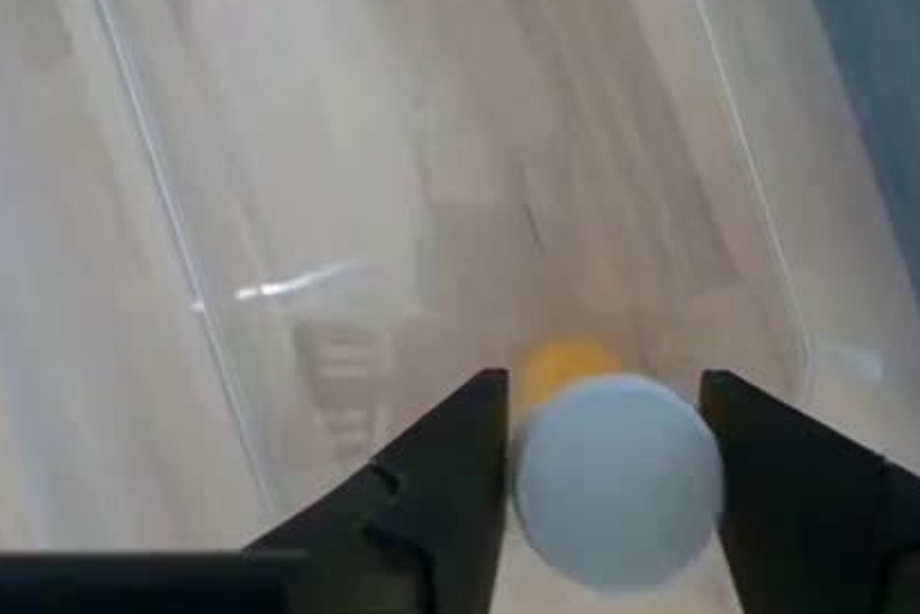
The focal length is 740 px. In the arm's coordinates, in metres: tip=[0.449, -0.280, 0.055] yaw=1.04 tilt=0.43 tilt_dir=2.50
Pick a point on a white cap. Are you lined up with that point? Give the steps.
White cap: at (615, 476)
Spot straight below the gripper: (616, 397)
Error right in the image: about -0.003 m
Error up in the image: about -0.006 m
Image right, in the arm's axes = (cos(yaw), sin(yaw)) = (cos(1.04), sin(1.04)) = (0.506, 0.862)
Image up, in the arm's axes = (-sin(yaw), cos(yaw)) = (-0.862, 0.506)
Move = error right * image right + error up * image up = -0.003 * (0.506, 0.862) + (-0.006) * (-0.862, 0.506) = (0.004, -0.006) m
Goal = tip + move = (0.449, -0.280) + (0.004, -0.006) = (0.453, -0.286) m
Distance to move = sqrt(0.004^2 + (-0.006)^2) = 0.007 m
Lined up (within 0.02 m)? 0.007 < 0.02, so yes
